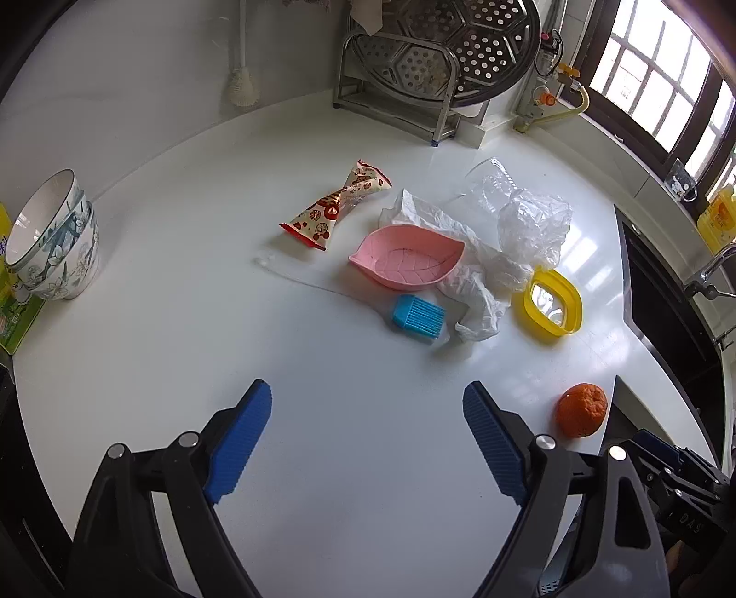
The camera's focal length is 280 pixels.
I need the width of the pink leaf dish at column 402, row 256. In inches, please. 3.1 in.
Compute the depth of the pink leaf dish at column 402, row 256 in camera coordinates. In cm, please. 24.4 cm.
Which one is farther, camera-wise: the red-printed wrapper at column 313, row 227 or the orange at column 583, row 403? The red-printed wrapper.
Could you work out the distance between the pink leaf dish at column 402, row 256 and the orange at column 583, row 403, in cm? 20.2 cm.
